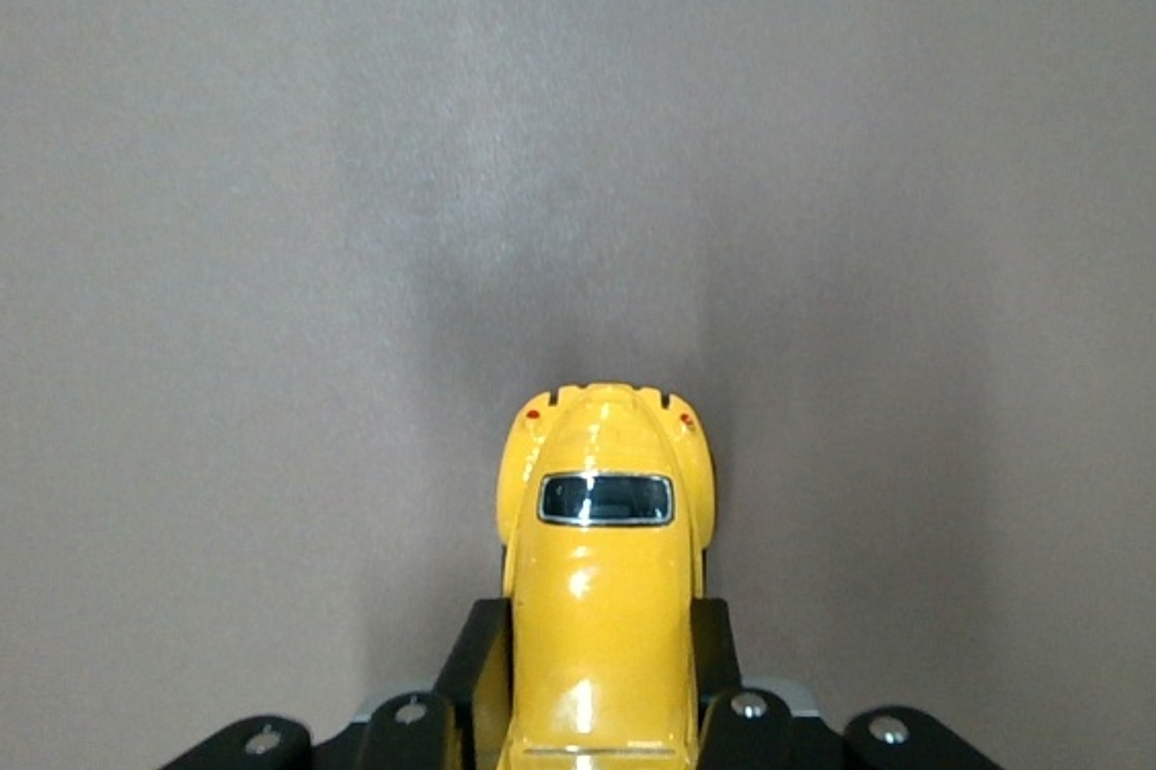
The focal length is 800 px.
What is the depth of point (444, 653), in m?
0.185
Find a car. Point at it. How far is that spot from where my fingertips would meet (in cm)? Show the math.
Where the fingertips would meet: at (601, 637), depth ~ 16.4 cm
Car: at (604, 473), depth ~ 14.8 cm
Ahead = object depth - fingertip depth = 14.8 - 16.4 = -1.6 cm
Right of the fingertips ~ 0.2 cm
Down from the fingertips ~ -3.6 cm
Straight-line distance = sqrt(ahead**2 + right**2 + down**2) = sqrt((-1.6)**2 + 0.2**2 + (-3.6)**2) = 3.9 cm
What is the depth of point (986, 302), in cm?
18.7
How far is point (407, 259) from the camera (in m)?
0.180
